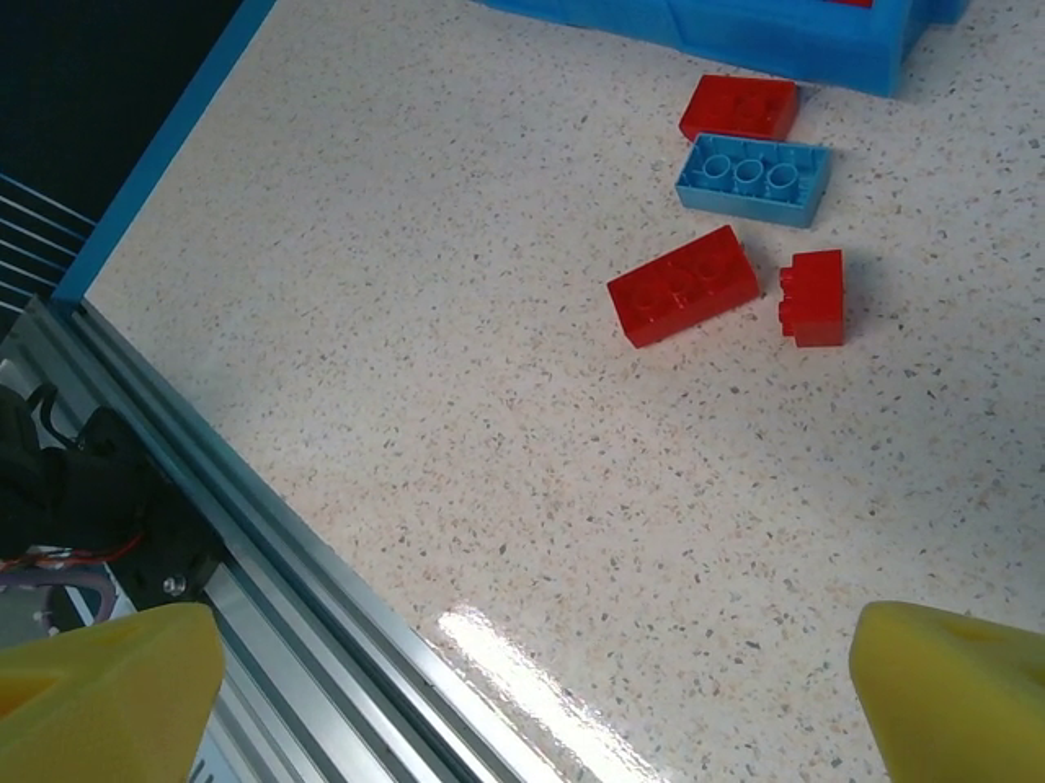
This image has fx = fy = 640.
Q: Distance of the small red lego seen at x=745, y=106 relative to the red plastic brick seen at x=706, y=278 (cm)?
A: 9.4
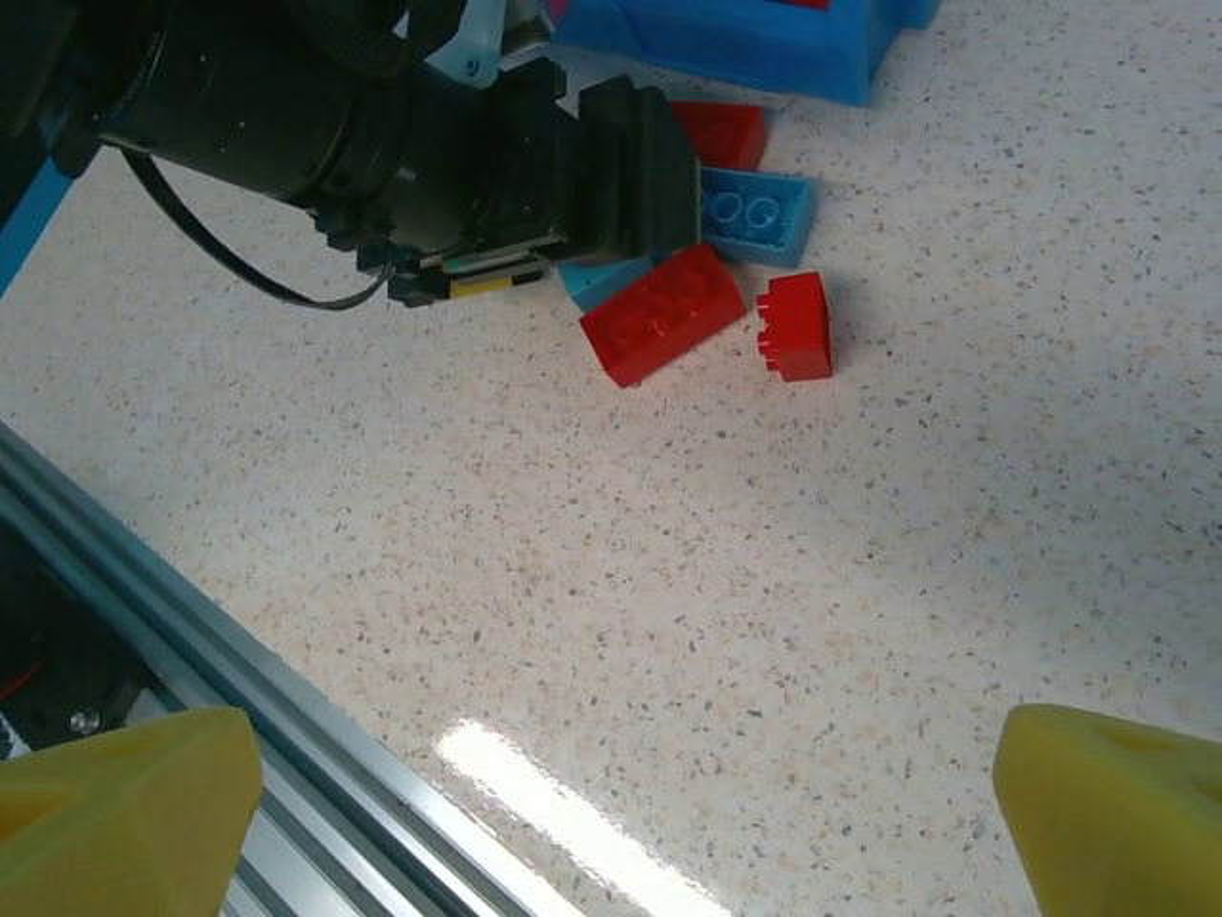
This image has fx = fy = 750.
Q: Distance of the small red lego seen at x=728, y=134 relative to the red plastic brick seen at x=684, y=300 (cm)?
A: 8.2
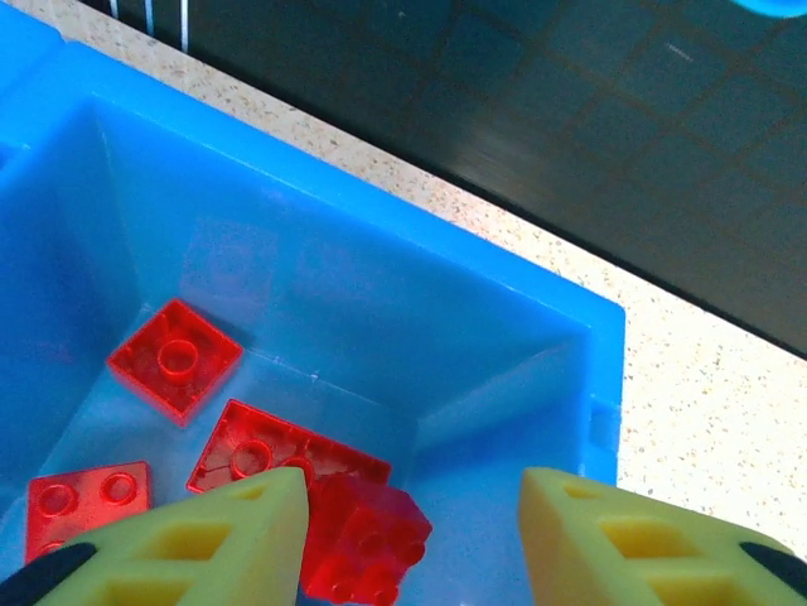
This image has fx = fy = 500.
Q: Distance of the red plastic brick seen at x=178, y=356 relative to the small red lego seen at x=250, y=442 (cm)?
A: 4.1
